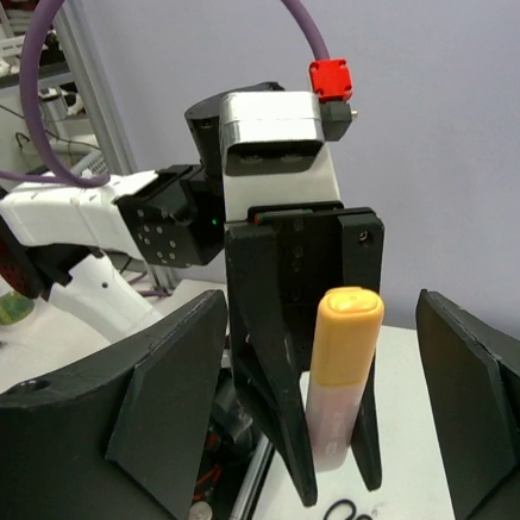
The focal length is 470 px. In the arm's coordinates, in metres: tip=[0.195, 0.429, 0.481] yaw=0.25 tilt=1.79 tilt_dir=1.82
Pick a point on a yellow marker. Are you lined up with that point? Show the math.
Yellow marker: pixel (351, 312)
Spot straight below the gripper: (324, 379)
Gap right in the image ≈ 0.011 m
Gap up in the image ≈ 0.006 m
Image right, in the arm's axes = (cos(yaw), sin(yaw)) = (cos(0.25), sin(0.25)) = (0.969, 0.247)
Image up, in the arm's axes = (-sin(yaw), cos(yaw)) = (-0.247, 0.969)
Move = gap right × image right + gap up × image up = 0.011 × (0.969, 0.247) + 0.006 × (-0.247, 0.969) = (0.009, 0.009) m
New position = tip + move = (0.195, 0.429) + (0.009, 0.009) = (0.204, 0.438) m
Distance to move = √(0.009² + 0.009²) = 0.013 m
Lined up (within 0.02 m)? 0.013 < 0.02, so yes
